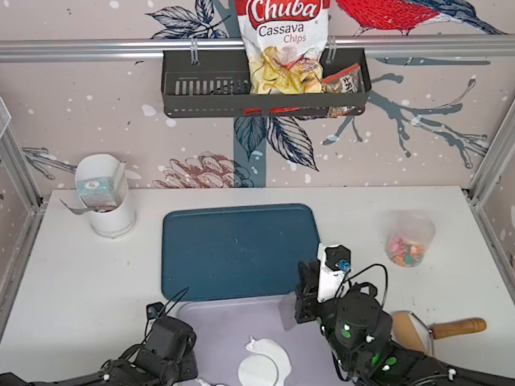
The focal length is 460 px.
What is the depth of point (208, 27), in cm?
95.4
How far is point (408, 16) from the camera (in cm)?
93.5
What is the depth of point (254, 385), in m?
0.89
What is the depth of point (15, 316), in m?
1.02
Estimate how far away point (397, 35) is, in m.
0.96
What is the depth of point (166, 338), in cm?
71.9
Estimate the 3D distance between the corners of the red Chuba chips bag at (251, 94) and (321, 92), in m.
0.13
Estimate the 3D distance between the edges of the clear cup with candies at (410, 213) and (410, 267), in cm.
12.8
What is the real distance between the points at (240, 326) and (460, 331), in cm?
45.3
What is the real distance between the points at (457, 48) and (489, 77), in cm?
16.2
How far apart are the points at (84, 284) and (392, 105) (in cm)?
83.0
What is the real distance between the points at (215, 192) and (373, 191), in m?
0.42
